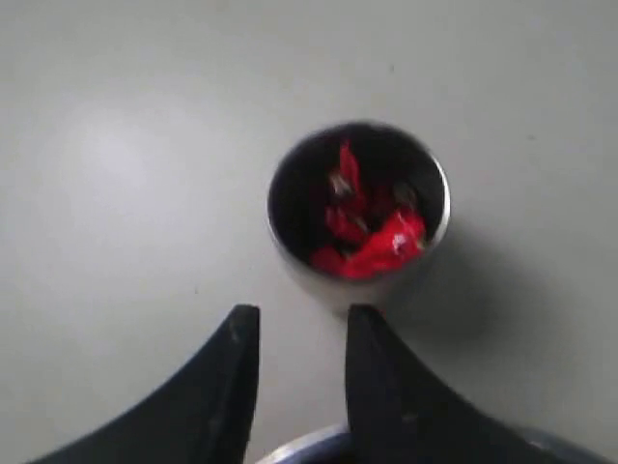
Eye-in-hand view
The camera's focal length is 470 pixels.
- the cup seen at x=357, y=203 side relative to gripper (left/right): Right
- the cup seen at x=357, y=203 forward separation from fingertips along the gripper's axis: 0.077 meters
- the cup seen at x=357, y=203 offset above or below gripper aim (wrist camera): Up: 0.009 meters
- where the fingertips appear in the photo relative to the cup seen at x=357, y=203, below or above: Below
